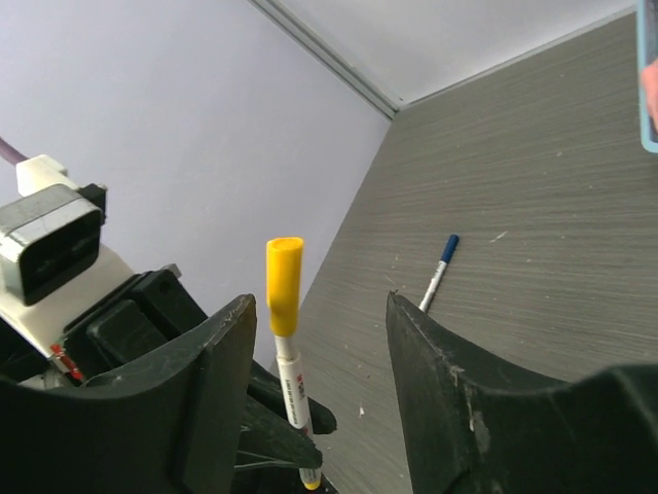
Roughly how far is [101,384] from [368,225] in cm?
73.7

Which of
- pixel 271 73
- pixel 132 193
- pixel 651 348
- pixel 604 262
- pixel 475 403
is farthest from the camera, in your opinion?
pixel 271 73

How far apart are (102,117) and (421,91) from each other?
0.645 metres

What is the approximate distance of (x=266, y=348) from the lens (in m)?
0.876

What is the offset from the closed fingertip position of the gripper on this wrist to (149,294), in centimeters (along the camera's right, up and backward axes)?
(-8.6, -0.4, -5.4)

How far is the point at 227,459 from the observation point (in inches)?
4.21

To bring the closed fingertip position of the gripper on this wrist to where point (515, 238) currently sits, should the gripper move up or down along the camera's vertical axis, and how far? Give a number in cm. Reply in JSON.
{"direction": "up", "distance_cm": 3.4}

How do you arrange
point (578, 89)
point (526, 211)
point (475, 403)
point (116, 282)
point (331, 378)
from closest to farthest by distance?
point (475, 403), point (116, 282), point (526, 211), point (578, 89), point (331, 378)

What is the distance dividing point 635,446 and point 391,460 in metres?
0.495

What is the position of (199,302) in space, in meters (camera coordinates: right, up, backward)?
(-0.247, -0.101, -0.808)

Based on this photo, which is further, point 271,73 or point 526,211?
point 271,73

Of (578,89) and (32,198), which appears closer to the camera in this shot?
(32,198)

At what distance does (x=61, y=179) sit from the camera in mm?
198

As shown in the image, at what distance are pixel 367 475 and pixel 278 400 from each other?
0.351 metres

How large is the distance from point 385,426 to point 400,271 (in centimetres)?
23.5

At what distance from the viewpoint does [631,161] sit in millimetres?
412

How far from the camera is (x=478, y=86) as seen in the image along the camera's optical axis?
0.720 m

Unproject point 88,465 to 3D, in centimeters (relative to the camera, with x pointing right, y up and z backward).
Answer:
(-3.1, -2.8, -5.2)

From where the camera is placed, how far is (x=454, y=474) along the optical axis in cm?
7.3

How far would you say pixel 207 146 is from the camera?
2.635ft

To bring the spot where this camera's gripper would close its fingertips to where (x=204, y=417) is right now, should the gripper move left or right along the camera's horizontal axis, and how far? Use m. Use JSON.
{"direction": "left", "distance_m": 0.024}

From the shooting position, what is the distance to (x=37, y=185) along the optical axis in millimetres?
193

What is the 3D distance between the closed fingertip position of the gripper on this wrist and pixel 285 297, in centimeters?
1.2

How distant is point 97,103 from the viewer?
2.337 feet

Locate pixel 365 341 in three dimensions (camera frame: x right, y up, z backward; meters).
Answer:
(0.065, -0.138, -0.623)

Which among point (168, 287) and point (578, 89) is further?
point (578, 89)

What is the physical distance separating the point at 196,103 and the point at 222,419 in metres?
0.797
